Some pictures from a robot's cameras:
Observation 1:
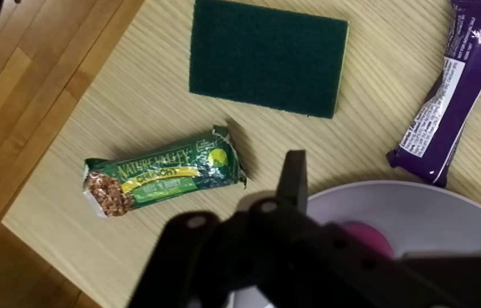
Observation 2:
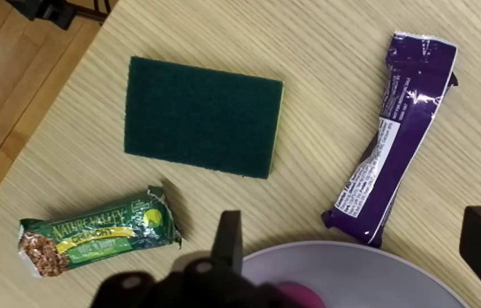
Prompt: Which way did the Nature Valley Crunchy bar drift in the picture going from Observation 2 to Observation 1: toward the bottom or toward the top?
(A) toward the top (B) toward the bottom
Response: A

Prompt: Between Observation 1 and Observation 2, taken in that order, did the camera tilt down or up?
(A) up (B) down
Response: A

